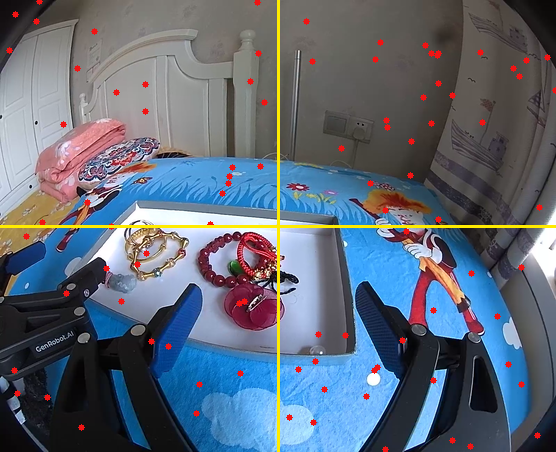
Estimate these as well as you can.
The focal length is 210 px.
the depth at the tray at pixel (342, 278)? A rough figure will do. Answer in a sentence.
In camera coordinates, the tray at pixel (342, 278) has a depth of 20 cm.
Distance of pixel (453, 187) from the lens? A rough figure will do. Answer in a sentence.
The z-distance from the camera to pixel (453, 187) is 39 cm.
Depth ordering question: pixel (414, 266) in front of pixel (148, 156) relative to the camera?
Yes.
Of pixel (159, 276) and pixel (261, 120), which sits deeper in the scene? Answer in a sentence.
Comparing how far pixel (159, 276) and pixel (261, 120) are from the camera, the farther is pixel (261, 120).
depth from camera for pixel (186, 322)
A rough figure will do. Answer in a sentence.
Measured from the camera, pixel (186, 322) is 9 cm away.
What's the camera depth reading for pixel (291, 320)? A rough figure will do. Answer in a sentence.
Pixel (291, 320) lies at roughly 18 cm from the camera.
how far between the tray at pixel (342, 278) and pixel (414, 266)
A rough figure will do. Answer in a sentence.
A string stretched from the tray at pixel (342, 278) to pixel (414, 266) would measure 12 cm.
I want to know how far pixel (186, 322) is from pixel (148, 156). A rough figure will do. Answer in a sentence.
The 3D distance between pixel (186, 322) and pixel (148, 156) comes to 76 cm.
